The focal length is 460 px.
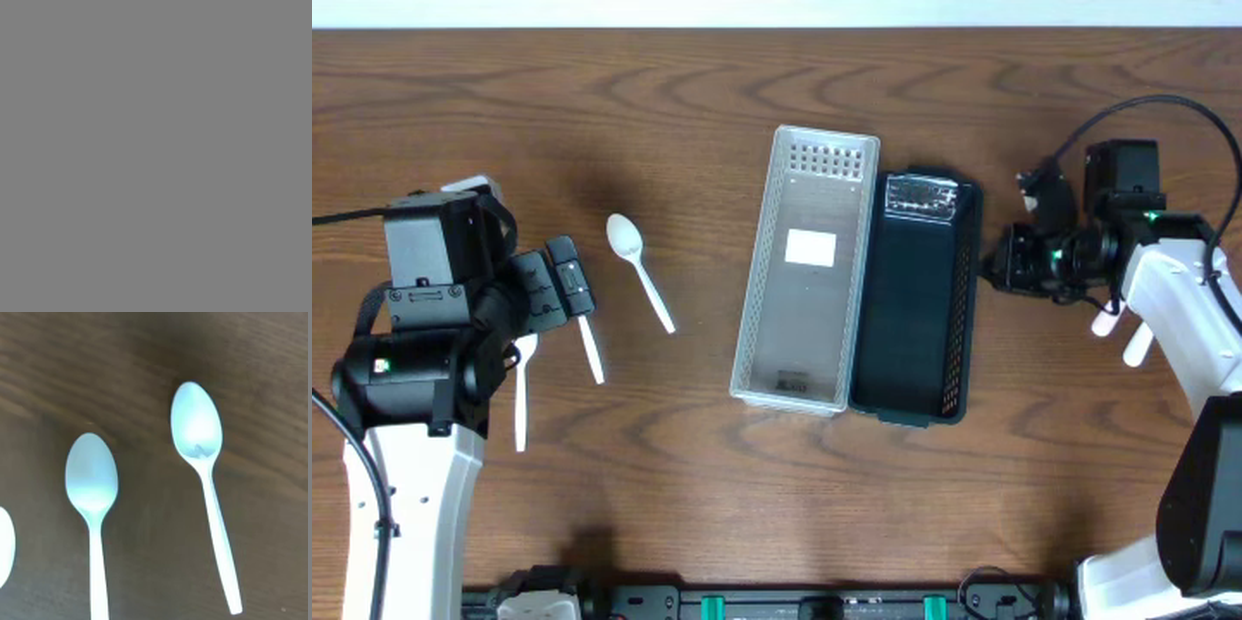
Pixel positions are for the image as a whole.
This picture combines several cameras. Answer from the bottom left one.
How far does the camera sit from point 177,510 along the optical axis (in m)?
0.33

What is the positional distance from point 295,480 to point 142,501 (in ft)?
0.39

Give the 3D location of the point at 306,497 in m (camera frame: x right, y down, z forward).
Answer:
(0.114, 0.024, 0.353)

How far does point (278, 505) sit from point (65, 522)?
15.8 cm

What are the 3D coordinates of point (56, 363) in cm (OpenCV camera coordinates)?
(-7.4, -7.8, 34.3)

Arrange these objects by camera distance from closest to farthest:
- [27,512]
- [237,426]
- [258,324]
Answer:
[27,512], [237,426], [258,324]

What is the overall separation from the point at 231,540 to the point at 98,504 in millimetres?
100

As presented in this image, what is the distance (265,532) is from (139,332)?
0.594 feet

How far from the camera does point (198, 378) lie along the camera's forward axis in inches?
14.19

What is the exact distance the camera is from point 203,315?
0.38 metres

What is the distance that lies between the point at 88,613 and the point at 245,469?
156mm

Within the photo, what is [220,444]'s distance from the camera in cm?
34.3

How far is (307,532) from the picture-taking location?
34.6cm

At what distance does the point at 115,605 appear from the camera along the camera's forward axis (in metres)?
0.31

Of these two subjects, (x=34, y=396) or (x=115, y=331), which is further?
(x=115, y=331)

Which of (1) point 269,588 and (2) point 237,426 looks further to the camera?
(2) point 237,426

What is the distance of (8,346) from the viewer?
34.0cm

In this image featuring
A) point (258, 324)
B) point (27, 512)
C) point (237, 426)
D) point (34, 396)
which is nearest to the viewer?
point (27, 512)

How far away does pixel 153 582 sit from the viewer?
1.039 feet

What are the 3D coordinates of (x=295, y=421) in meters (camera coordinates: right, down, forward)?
(0.110, -0.034, 0.366)

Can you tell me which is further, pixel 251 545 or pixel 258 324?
pixel 258 324

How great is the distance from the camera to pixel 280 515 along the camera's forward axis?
0.35m

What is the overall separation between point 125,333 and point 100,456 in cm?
10.3
